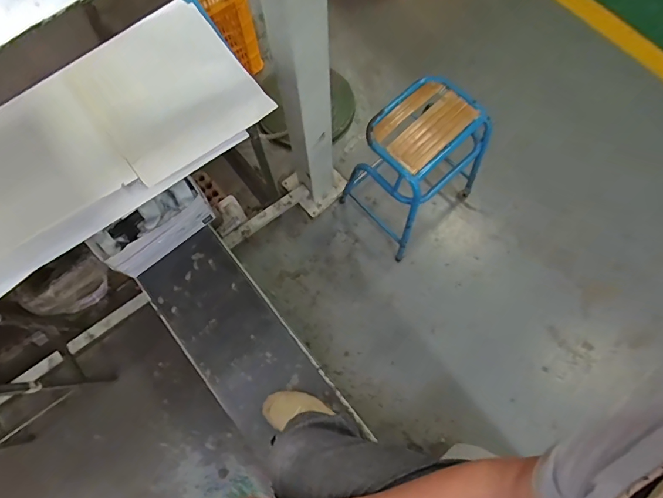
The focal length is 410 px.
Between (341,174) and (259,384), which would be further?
(341,174)

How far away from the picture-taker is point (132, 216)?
1.079 m

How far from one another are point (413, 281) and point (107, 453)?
1141 millimetres

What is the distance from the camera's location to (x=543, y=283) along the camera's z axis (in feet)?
4.595

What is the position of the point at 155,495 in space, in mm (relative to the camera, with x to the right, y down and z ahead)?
(-542, 761, 1260)

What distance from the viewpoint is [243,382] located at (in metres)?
1.064

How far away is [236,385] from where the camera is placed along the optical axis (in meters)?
1.061

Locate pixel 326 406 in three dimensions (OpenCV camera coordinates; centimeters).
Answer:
(-1.2, 39.0, 101.6)

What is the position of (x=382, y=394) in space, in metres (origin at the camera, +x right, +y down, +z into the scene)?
(0.165, 0.473, 1.326)

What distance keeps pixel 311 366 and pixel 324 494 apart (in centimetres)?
55.1

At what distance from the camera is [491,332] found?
139.9 centimetres

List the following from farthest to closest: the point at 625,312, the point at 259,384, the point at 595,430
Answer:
the point at 625,312 > the point at 595,430 > the point at 259,384

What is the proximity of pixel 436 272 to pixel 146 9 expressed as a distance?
1.290m

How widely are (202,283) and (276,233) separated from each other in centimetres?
44.7

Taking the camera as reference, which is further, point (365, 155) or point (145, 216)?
point (365, 155)

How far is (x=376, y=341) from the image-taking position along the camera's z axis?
4.450ft

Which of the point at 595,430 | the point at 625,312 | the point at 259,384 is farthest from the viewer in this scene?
the point at 625,312

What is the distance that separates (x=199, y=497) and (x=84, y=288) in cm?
73.7

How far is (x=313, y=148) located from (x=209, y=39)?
41.3cm

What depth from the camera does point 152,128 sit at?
2.871 feet

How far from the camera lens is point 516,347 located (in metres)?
1.374

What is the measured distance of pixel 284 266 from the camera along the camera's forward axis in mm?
1442
